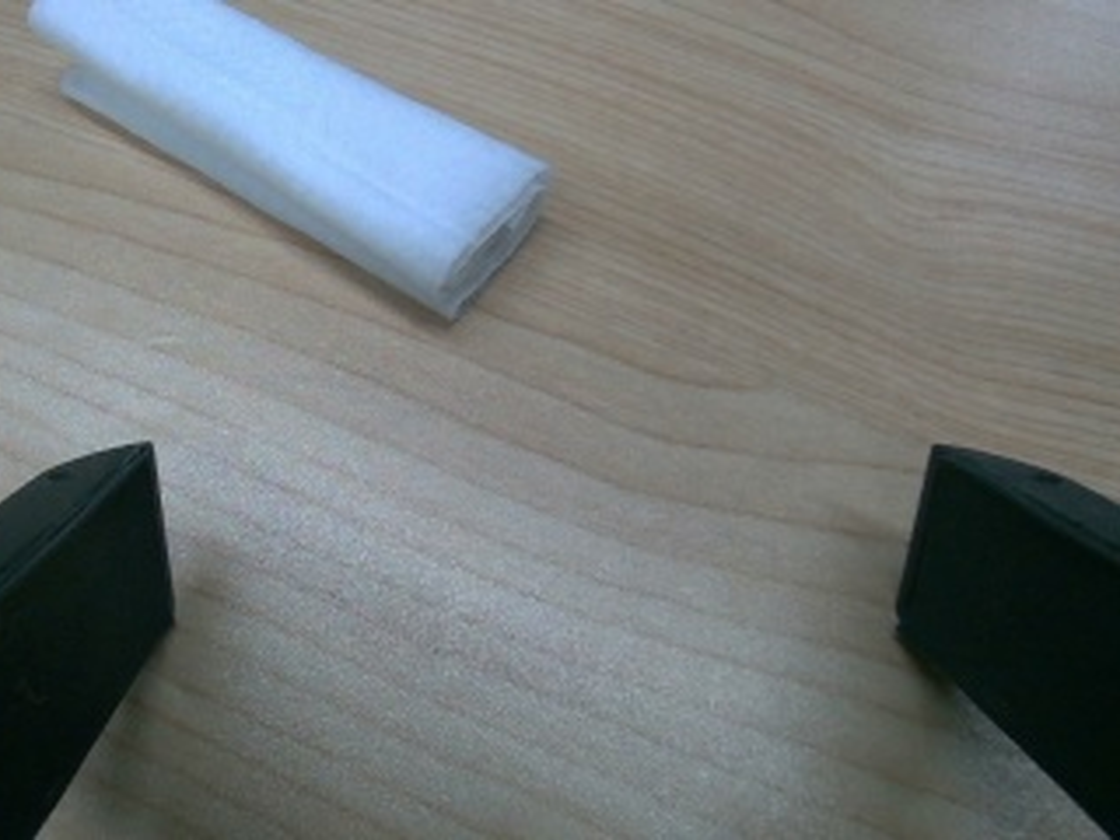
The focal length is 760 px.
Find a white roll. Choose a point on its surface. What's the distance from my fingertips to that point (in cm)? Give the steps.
Where the fingertips would meet: pixel (523, 478), depth ~ 11.2 cm
White roll: pixel (379, 176), depth ~ 10.9 cm
Forward = object depth - fingertip depth = 10.9 - 11.2 = -0.3 cm
Right of the fingertips ~ -2.1 cm
Down from the fingertips ~ -4.4 cm
Total distance = sqrt(forward**2 + right**2 + down**2) = sqrt((-0.3)**2 + (-2.1)**2 + (-4.4)**2) = 4.9 cm
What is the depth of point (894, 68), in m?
0.137
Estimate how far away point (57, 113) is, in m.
0.136
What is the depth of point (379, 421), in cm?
10.8
